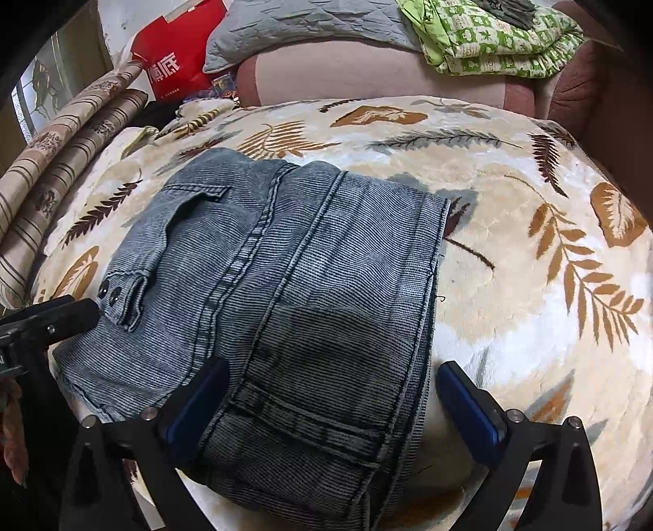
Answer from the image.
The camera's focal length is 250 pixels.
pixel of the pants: x=285, y=285
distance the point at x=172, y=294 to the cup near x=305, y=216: cup not visible
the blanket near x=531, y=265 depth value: 13.0 cm
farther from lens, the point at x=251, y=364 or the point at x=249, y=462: the point at x=251, y=364
